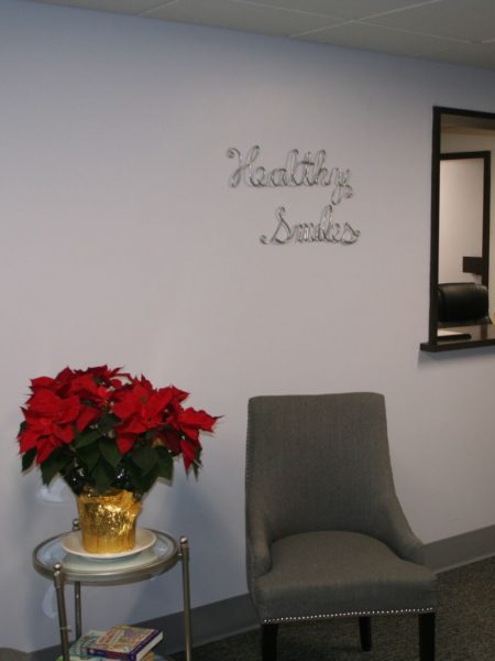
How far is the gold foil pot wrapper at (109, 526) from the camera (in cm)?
262.7
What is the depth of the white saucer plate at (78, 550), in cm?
273.0
